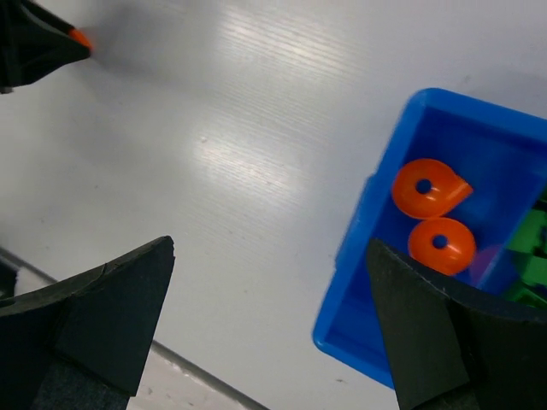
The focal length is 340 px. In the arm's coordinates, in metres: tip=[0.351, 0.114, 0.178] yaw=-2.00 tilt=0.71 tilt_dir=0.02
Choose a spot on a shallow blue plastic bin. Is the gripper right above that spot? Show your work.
Shallow blue plastic bin: at (492, 144)
Spot straight below the gripper: (341, 181)
Gap right in the image ≈ 0.114 m
Gap up in the image ≈ 0.035 m
Image right, in the arm's axes = (cos(yaw), sin(yaw)) = (cos(-2.00), sin(-2.00)) = (-0.416, -0.909)
Image up, in the arm's axes = (-sin(yaw), cos(yaw)) = (0.909, -0.416)
Move = gap right * image right + gap up * image up = 0.114 * (-0.416, -0.909) + 0.035 * (0.909, -0.416) = (-0.016, -0.118) m
Goal = tip + move = (0.351, 0.114) + (-0.016, -0.118) = (0.335, -0.004) m
Distance to move = sqrt((-0.016)^2 + (-0.118)^2) = 0.119 m
Lined up (within 0.02 m)? 0.119 >= 0.02, so no
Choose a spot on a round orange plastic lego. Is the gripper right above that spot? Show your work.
Round orange plastic lego: at (441, 243)
Spot straight below the gripper: (341, 181)
Gap right in the image ≈ 0.086 m
Gap up in the image ≈ -0.044 m
Image right, in the arm's axes = (cos(yaw), sin(yaw)) = (cos(-2.00), sin(-2.00)) = (-0.416, -0.909)
Image up, in the arm's axes = (-sin(yaw), cos(yaw)) = (0.909, -0.416)
Move = gap right * image right + gap up * image up = 0.086 * (-0.416, -0.909) + (-0.044) * (0.909, -0.416) = (-0.076, -0.060) m
Goal = tip + move = (0.351, 0.114) + (-0.076, -0.060) = (0.275, 0.054) m
Distance to move = sqrt((-0.076)^2 + (-0.060)^2) = 0.097 m
Lined up (within 0.02 m)? 0.097 >= 0.02, so no
